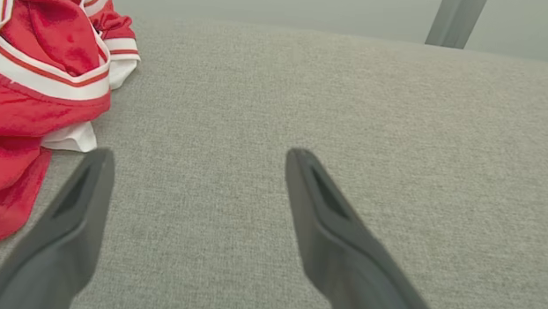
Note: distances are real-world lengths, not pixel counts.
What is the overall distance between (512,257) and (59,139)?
27.0 cm

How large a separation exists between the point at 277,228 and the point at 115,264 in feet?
0.297

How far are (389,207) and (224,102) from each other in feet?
0.456

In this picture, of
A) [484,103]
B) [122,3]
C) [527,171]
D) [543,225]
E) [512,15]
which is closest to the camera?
[543,225]

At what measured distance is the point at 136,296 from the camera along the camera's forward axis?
0.659 feet

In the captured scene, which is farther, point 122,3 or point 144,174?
point 122,3

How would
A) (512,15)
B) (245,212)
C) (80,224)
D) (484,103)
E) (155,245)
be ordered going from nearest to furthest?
(80,224), (155,245), (245,212), (484,103), (512,15)

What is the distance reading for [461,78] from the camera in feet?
1.446

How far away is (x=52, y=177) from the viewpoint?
24.3 cm

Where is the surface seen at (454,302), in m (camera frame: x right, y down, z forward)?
(0.088, 0.074, 0.238)

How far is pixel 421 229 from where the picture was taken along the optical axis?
269mm

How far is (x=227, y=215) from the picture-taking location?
246 mm

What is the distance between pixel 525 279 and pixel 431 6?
2.128 ft

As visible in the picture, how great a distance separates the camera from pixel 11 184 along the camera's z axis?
213mm

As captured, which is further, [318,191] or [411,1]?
[411,1]

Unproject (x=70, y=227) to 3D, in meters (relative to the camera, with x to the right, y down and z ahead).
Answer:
(-0.037, 0.014, 0.074)

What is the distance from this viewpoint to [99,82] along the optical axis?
264 mm

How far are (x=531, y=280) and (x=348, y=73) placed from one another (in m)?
0.214

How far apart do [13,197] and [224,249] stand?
0.120m

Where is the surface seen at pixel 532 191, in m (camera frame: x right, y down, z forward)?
(0.164, 0.023, 0.313)

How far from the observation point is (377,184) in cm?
28.9

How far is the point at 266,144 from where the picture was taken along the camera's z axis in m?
0.300

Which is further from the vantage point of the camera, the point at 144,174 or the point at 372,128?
the point at 372,128
